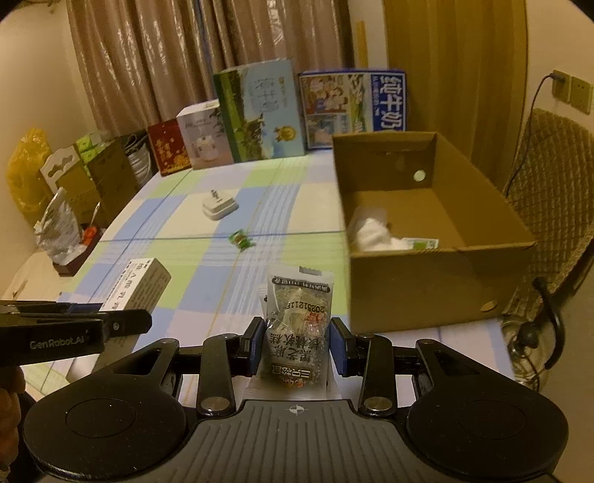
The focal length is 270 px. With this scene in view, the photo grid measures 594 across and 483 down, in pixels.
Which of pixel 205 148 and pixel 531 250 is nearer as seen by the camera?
pixel 531 250

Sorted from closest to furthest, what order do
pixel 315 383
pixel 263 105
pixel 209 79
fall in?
pixel 315 383, pixel 263 105, pixel 209 79

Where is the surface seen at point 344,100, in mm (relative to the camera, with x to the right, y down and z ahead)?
(126, -402, 630)

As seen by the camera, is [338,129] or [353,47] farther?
[353,47]

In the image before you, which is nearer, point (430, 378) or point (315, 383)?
point (430, 378)

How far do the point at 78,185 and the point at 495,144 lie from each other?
1.765m

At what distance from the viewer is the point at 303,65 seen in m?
1.284

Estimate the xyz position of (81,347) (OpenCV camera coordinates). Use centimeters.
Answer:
(-11.3, 4.7, 10.9)

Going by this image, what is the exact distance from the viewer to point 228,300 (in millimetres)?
395

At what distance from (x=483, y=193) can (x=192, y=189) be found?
2.122 ft

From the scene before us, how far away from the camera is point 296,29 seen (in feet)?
3.714

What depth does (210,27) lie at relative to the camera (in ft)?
3.562

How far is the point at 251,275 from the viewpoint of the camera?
42.6 centimetres

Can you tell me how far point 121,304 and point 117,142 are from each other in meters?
1.527

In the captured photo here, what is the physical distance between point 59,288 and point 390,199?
4.315 feet

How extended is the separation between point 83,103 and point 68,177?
0.977 meters

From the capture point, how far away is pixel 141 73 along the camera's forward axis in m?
1.244

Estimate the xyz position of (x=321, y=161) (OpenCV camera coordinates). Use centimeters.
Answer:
(6.6, -24.4, 68.2)

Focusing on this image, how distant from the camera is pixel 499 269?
0.238m

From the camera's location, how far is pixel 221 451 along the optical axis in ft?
0.139

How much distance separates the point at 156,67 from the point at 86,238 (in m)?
1.095

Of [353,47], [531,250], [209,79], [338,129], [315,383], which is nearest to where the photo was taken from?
[315,383]

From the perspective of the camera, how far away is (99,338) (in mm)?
122
